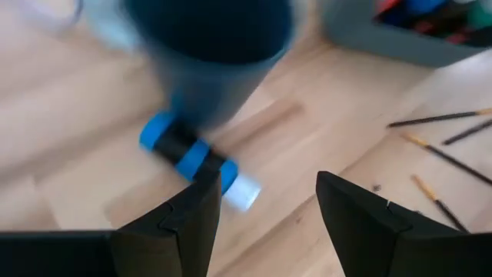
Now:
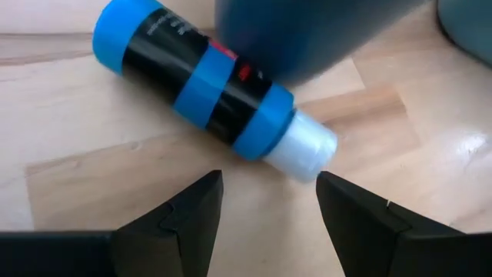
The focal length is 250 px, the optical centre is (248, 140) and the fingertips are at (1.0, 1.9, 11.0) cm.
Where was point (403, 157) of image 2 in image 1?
[305, 139]
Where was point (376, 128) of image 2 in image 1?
[285, 126]
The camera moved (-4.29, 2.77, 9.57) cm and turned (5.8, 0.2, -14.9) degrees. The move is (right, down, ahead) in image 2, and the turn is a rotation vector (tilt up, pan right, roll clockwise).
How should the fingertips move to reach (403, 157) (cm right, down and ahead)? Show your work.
Match in image 1: (305, 139)
Lens distortion: small
Without the rotation = (305, 139) rotated by (-5.8, -0.2, 14.9) degrees = (300, 179)
Shift in x = 300 - 403 = -103 px
Pixels from centre = 300 - 248 = 52 px
Depth = (focal length × move right - pixels from centre × move ahead) / shift = (250 × (-4.29) - 52 × 9.57) / (-103) = (-1072.5 - 497.64) / (-103) = -1570.14 / (-103) = 15.2 cm
Right of the camera = (x - centre x) × depth / focal length = (403 - 248) × 15.2 / 250 = 9.4 cm
Down from the camera = (y - centre y) × depth / focal length = (157 - 140) × 15.2 / 250 = 1.0 cm
Offset = (right, down, depth) - fingertips = (9.4, 1.0, 15.2) - (1.0, 1.9, 11.0) = (8.4, -0.9, 4.2) cm
Between the fingers? no
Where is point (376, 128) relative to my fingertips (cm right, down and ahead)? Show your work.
Match in image 1: (285, 126)
Lens distortion: small
Without the rotation = (285, 126) rotated by (-5.8, -0.2, 14.9) degrees = (283, 161)
Shift in x = 283 - 376 = -93 px
Pixels from centre = 283 - 248 = 35 px
Depth = (focal length × move right - pixels from centre × move ahead) / shift = (250 × (-4.29) - 35 × 9.57) / (-93) = (-1072.5 - 334.95) / (-93) = -1407.45 / (-93) = 15.1 cm
Right of the camera = (x - centre x) × depth / focal length = (376 - 248) × 15.1 / 250 = 7.7 cm
Down from the camera = (y - centre y) × depth / focal length = (128 - 140) × 15.1 / 250 = -0.7 cm
Offset = (right, down, depth) - fingertips = (7.7, -0.7, 15.1) - (1.0, 1.9, 11.0) = (6.7, -2.6, 4.1) cm
Between the fingers? no
